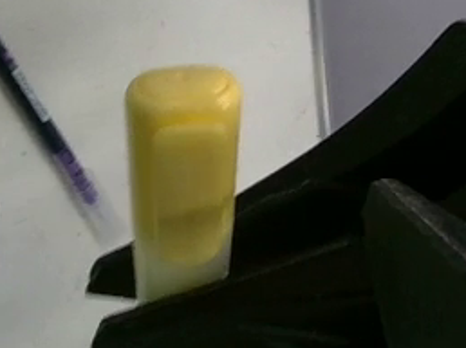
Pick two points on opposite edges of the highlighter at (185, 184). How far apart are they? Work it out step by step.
Physical size ≈ 2.2 cm
Endpoints: (130, 184), (235, 184)
Size in pixels = 235 − 130 = 105 px
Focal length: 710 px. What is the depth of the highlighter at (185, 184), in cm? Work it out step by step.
Distance = focal length × physical size ÷ size in pixels = 710 × 2.2 ÷ 105 = 14.9 cm
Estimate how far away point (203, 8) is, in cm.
43.0
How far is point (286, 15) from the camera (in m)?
0.502
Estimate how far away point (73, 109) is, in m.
0.356
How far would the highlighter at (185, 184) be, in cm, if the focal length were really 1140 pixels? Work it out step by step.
Distance = focal length × physical size ÷ size in pixels = 1140 × 2.2 ÷ 105 = 23.9 cm
